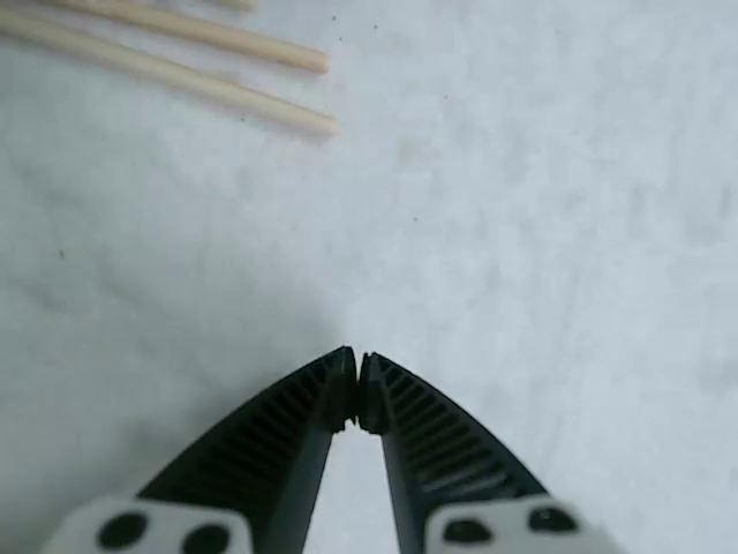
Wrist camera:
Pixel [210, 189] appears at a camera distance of one hundred fifty-six millimetres.
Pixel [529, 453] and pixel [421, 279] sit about sixty-eight millimetres from each other.
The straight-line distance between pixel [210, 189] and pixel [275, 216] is twenty millimetres.
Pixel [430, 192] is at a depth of one hundred seventy-three millimetres.
